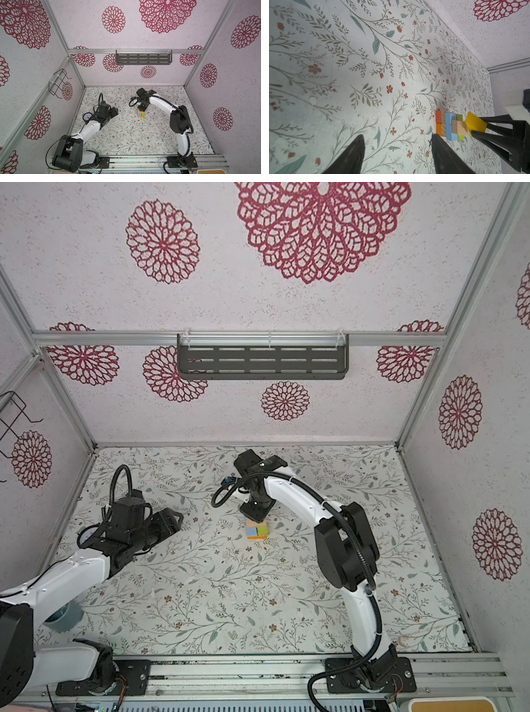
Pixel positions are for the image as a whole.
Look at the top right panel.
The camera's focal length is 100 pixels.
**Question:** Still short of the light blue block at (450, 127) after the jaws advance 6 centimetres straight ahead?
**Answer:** yes

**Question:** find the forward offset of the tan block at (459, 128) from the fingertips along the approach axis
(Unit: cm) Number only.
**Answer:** 10.8

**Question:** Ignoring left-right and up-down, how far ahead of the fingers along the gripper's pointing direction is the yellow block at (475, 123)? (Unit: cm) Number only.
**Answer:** 9.8

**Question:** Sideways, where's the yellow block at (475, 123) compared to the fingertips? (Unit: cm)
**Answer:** right 17.0

